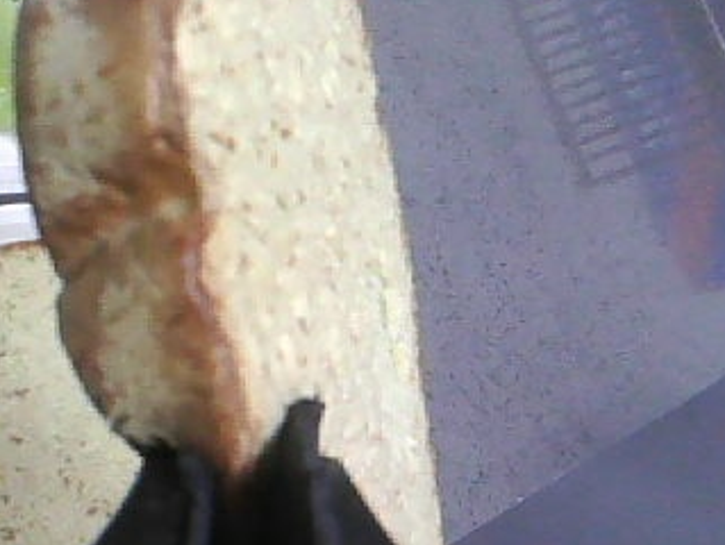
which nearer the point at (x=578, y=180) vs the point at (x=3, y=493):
the point at (x=3, y=493)
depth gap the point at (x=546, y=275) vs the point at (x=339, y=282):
20 inches
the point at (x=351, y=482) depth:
4 inches
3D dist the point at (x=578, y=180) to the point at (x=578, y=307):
4 inches
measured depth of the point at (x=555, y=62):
30 inches
